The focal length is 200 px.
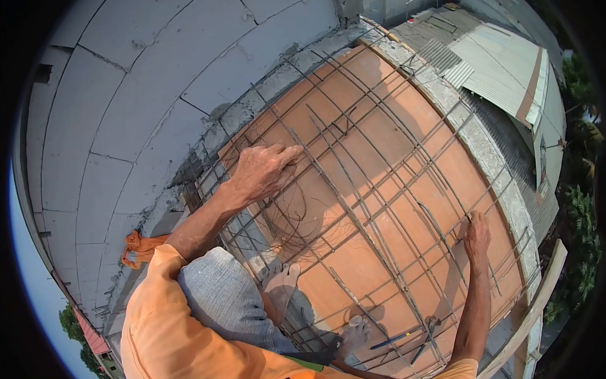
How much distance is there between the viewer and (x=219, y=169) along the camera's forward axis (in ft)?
2.03

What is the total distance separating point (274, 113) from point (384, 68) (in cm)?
38.6

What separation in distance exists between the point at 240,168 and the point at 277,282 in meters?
0.36

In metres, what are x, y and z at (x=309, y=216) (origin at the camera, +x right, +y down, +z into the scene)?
(0.018, 0.072, 0.531)

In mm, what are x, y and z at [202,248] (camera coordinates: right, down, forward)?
(-171, 99, 289)

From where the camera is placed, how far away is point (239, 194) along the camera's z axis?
0.29m

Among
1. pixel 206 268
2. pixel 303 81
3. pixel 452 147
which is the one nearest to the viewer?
pixel 206 268

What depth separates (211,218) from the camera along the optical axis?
11.19 inches

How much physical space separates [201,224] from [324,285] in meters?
0.39

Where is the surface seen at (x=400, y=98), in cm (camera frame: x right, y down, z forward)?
(29.0, -27.4, 49.1)

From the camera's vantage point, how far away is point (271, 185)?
30.4cm

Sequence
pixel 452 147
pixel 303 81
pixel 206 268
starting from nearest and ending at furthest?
1. pixel 206 268
2. pixel 452 147
3. pixel 303 81

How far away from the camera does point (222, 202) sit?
0.29 m

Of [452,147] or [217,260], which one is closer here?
[217,260]

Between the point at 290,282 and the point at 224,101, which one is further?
the point at 224,101

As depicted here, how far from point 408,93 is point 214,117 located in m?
0.66

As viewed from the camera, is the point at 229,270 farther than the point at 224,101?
No

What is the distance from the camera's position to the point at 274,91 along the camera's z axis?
61.1 cm

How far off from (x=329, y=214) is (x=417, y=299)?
0.36 metres

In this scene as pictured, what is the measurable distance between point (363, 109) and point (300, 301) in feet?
1.93

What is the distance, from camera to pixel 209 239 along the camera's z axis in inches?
11.74

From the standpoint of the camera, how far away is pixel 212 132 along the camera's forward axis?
2.158 feet

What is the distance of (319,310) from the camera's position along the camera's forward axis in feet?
1.67
